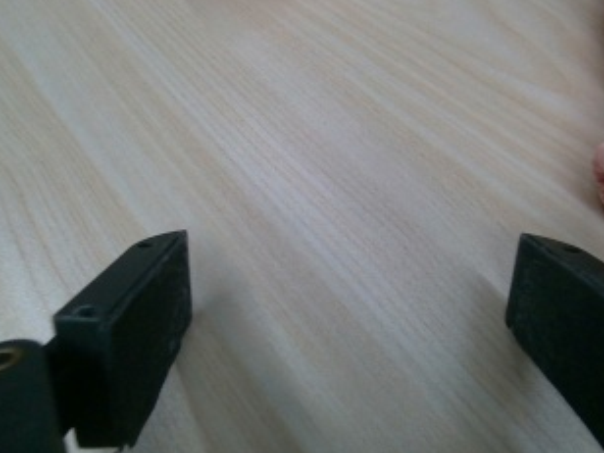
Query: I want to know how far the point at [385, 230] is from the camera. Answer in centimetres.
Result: 11.5 cm
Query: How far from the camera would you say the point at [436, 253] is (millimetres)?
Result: 111 mm
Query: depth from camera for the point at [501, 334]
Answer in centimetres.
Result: 10.2 cm
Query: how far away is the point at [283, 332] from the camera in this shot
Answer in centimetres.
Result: 10.3 cm
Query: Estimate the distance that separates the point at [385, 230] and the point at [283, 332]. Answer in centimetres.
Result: 3.8 cm
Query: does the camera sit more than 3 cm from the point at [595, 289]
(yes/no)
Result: yes
